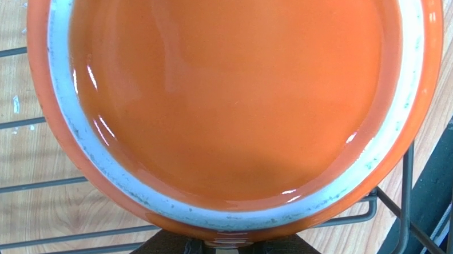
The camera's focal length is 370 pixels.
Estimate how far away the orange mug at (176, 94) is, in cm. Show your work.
Actual size ≈ 8.9 cm
Edge pixels: (37, 94), (432, 94)
Size in pixels = 432 - 37 = 395 px
Distance from the camera = focal length × actual size / size in pixels = 370 × 8.9 / 395 = 8.3 cm
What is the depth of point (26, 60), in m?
0.18
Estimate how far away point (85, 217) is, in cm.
21.0
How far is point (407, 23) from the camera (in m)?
0.08
